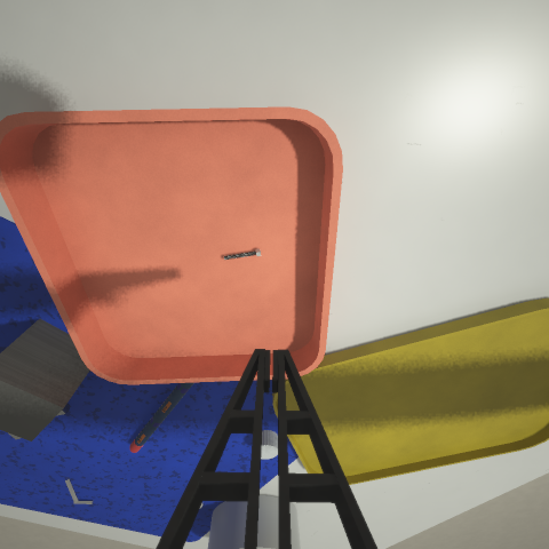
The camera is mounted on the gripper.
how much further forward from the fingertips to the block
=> 1.6 inches
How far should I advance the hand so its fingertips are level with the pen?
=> 3.1 inches
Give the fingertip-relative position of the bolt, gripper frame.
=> 0.7 inches left / 0.2 inches up / 3.3 inches forward
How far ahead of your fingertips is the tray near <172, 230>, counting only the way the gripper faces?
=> 3.3 inches
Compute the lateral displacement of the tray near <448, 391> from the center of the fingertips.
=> 6.3 inches right
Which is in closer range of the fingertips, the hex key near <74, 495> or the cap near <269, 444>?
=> The cap
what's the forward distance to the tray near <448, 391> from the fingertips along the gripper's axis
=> 3.7 inches
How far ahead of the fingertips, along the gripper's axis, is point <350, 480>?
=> 3.5 inches
